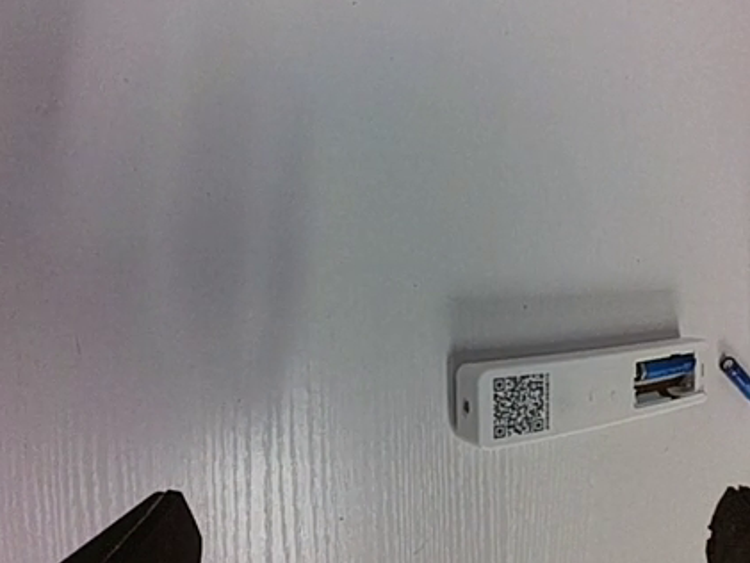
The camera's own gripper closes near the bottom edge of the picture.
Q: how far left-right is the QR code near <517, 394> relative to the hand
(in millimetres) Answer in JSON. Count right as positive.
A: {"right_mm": 27}
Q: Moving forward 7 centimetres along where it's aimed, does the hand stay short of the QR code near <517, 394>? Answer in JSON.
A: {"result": true}
